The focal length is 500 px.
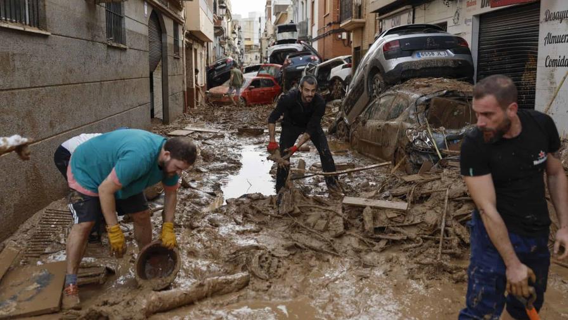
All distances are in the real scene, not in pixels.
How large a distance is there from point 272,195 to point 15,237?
9.39ft

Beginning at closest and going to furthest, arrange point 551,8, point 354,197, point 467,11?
point 354,197, point 551,8, point 467,11

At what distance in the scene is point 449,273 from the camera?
4148 mm

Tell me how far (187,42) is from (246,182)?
14.3 m

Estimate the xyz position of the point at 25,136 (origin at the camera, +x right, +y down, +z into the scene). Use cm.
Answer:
(-266, -24, 513)

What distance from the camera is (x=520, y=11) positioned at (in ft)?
34.6

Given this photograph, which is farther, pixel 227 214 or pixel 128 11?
pixel 128 11

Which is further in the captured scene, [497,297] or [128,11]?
[128,11]

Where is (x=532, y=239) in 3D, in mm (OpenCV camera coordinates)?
(1268, 406, 2545)

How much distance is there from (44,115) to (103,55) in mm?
2576

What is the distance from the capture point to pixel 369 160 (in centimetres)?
912

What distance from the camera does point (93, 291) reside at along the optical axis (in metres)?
3.90

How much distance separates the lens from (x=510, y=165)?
2471mm

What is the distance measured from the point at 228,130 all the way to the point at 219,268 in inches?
408

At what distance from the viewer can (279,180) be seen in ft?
21.2

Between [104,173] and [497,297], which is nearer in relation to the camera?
[497,297]

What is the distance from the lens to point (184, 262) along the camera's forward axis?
14.7 ft

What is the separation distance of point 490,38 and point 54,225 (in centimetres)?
1052

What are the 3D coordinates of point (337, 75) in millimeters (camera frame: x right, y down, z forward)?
(1893, -2968, 17641)

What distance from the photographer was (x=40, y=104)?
5.49 metres

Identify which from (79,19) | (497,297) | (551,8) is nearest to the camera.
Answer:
(497,297)

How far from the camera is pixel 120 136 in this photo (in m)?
3.58

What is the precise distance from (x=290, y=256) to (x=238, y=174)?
13.5ft
